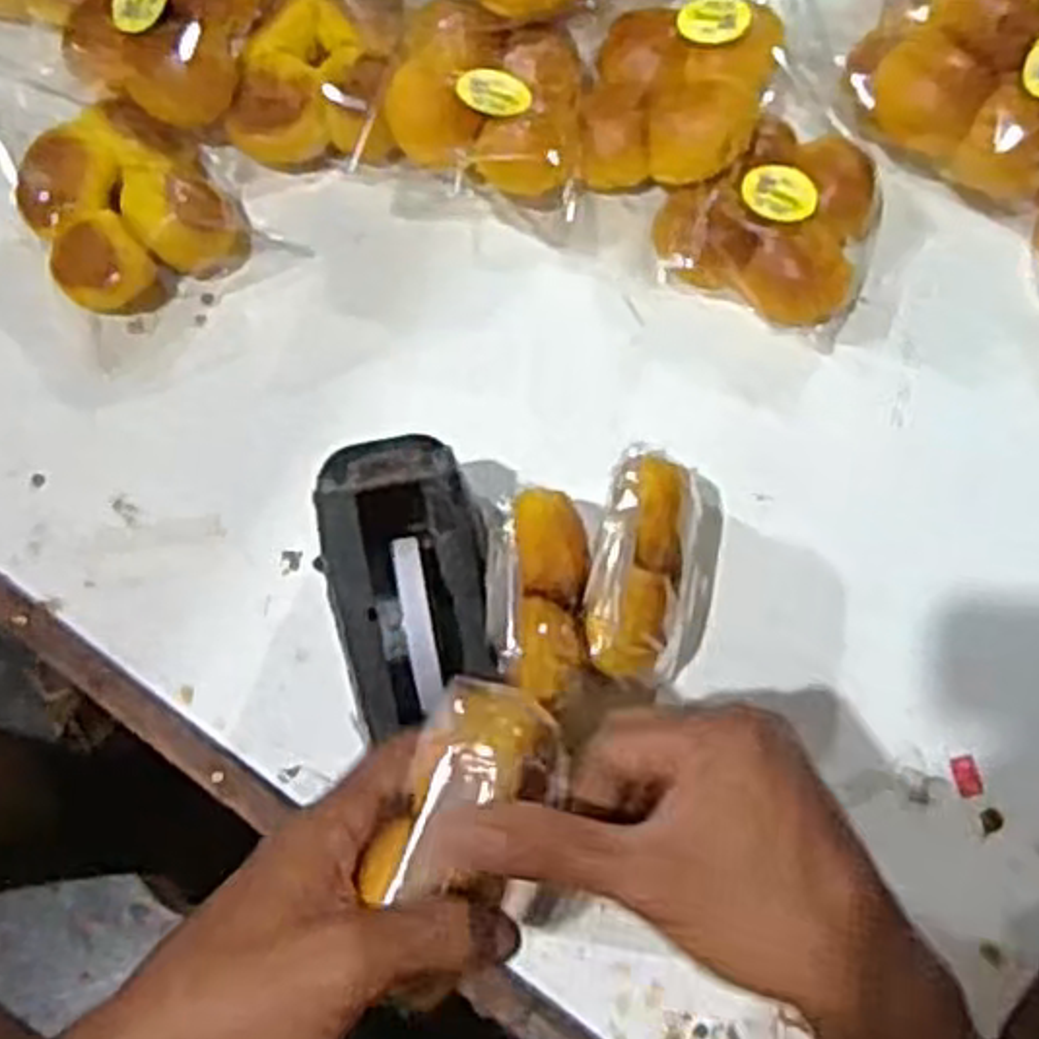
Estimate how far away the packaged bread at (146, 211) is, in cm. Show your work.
Edges: (80, 111), (173, 296)
Physical size ≈ 11.5 cm
Size in the image = √((173 - 80)² + (296 - 111)²) = 207 px
Focal length ≈ 1260 px
Depth = focal length × physical size / size in the image = 1260 × 11.5 / 207 = 70.0 cm
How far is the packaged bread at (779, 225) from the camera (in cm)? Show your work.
Edges: (652, 225), (877, 225)
Physical size ≈ 12.2 cm
Size in the image = 877 - 652 = 225 px
Depth = focal length × physical size / size in the image = 1260 × 12.2 / 225 = 68.3 cm
